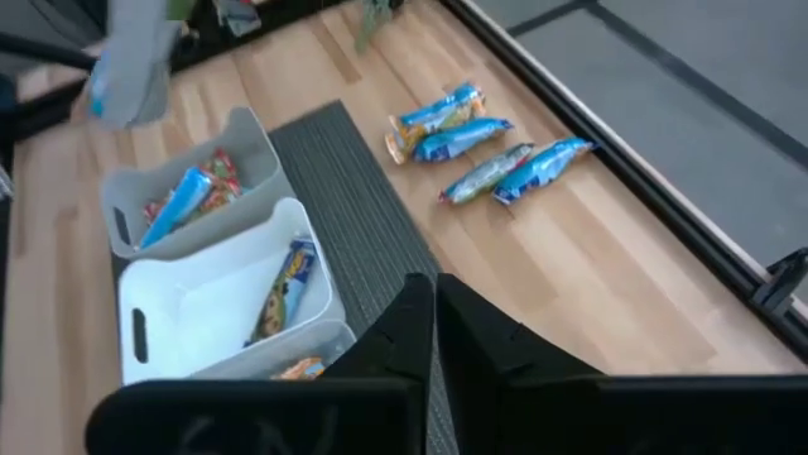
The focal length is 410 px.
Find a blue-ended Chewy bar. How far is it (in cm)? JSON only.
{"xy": [539, 171], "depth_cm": 46.1}
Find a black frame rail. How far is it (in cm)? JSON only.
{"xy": [32, 115], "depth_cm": 67.1}
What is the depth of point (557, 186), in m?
0.475
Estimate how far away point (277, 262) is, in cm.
47.4
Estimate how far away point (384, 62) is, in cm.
62.5
